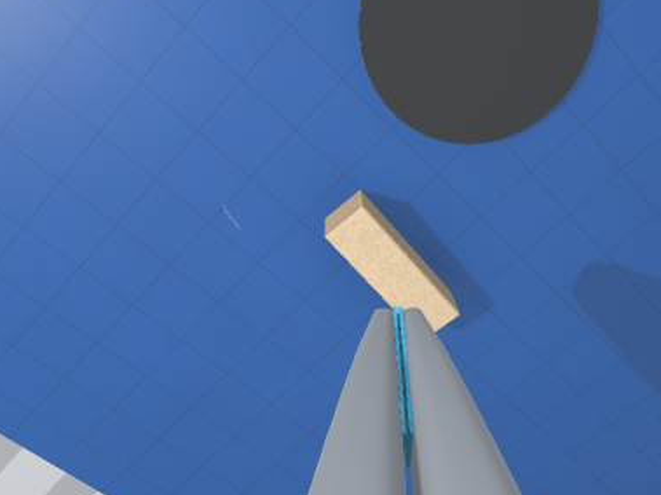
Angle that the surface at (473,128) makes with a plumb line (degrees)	90°
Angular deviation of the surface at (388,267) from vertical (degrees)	90°
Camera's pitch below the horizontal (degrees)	67°
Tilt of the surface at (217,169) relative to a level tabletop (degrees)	0°
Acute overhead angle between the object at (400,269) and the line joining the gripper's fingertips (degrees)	51°
